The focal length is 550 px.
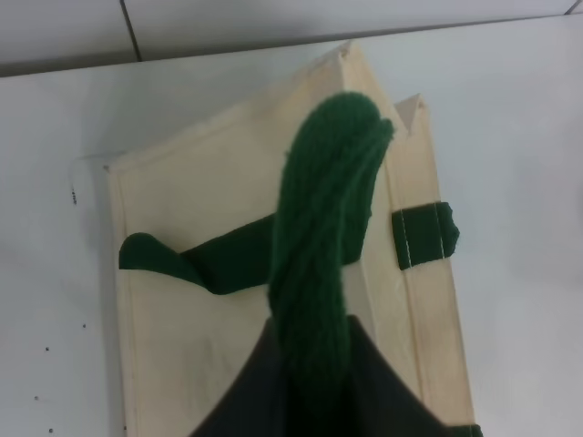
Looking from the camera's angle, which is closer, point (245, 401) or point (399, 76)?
point (245, 401)

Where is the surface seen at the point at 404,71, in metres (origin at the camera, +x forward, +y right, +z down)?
(0.499, 0.096, -0.136)

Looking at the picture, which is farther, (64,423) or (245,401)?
(64,423)

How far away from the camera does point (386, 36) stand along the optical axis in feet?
1.65

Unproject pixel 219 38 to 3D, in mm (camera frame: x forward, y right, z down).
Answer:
(522, -72, -172)

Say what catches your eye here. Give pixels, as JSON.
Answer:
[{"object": "green strap", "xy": [322, 237]}, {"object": "cream bag", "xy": [219, 209]}]

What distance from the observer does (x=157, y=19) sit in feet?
1.60

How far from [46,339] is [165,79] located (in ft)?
0.77

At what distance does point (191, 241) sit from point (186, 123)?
0.12 m

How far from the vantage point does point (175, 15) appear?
484mm

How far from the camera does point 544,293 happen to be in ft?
1.54

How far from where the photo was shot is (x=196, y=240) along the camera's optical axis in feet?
1.35

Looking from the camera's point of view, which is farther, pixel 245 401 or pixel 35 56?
pixel 35 56

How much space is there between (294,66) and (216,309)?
0.23 m

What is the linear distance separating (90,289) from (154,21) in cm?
23.7

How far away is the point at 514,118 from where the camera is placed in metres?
0.50

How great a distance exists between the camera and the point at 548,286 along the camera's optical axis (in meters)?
0.47

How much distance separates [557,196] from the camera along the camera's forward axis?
0.49 m
